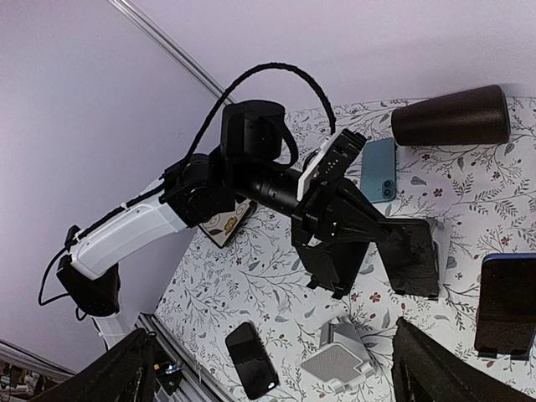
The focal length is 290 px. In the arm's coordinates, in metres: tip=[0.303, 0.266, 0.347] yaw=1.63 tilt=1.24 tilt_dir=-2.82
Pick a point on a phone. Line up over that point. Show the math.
Phone: at (257, 374)
Where the gripper would land: (425, 367)
Gap right in the image ~ -0.284 m
Gap up in the image ~ 0.032 m (as if seen from straight overhead; perspective puts the point's pixel below the landing spot)
Image right, in the arm's axes = (cos(yaw), sin(yaw)) = (cos(1.63), sin(1.63)) = (-0.059, 0.998)
Image up, in the arm's axes = (-sin(yaw), cos(yaw)) = (-0.998, -0.059)
Move = gap right * image right + gap up * image up = -0.284 * (-0.059, 0.998) + 0.032 * (-0.998, -0.059) = (-0.015, -0.285) m
New position = tip + move = (0.303, 0.266) + (-0.015, -0.285) = (0.288, -0.019) m
Length of the move = sqrt((-0.015)**2 + (-0.285)**2) = 0.285 m
Lined up already (within 0.02 m)? 0.285 >= 0.02, so no
